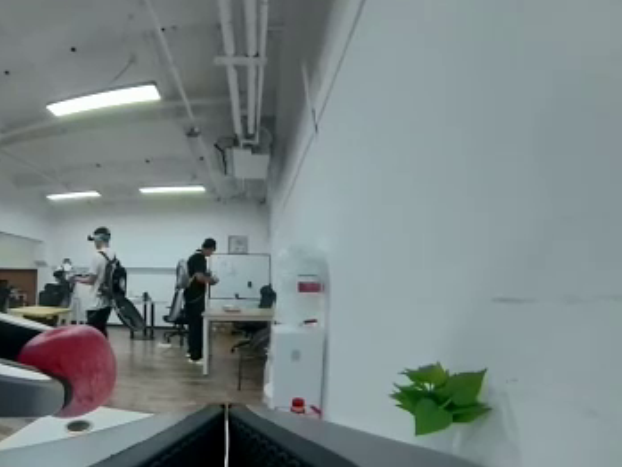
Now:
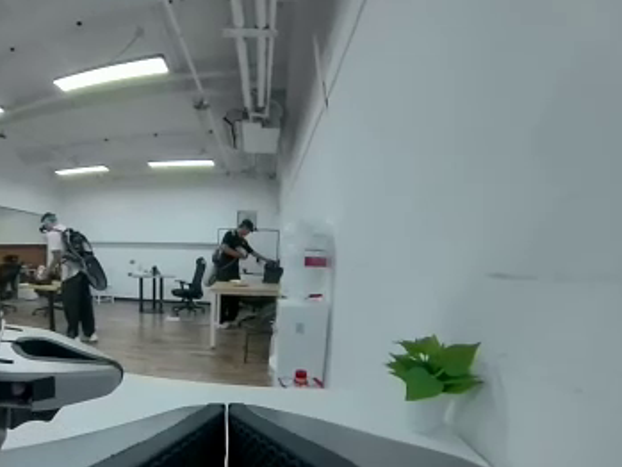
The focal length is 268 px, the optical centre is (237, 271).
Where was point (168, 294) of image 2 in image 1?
[159, 321]
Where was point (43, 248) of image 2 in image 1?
[33, 273]
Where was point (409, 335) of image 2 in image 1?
[411, 364]
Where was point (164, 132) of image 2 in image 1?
[156, 158]
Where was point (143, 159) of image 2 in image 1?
[134, 185]
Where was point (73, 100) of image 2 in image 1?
[66, 125]
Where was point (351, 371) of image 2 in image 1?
[351, 401]
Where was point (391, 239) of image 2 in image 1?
[387, 264]
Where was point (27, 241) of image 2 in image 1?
[17, 265]
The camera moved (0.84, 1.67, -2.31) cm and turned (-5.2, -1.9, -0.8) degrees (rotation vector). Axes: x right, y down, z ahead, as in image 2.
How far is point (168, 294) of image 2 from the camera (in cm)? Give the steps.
In image 1: (159, 321)
Lens distortion: small
With the camera's turn undone = (159, 321) rotated by (5.2, 1.9, 0.8) degrees = (169, 295)
Parallax in x = 169 − 168 = 1 px, too small to triangulate
Depth ≈ 479.4 cm
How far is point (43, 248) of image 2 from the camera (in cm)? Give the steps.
In image 1: (33, 273)
Lens distortion: too large to triangulate
Depth ≈ 475.5 cm
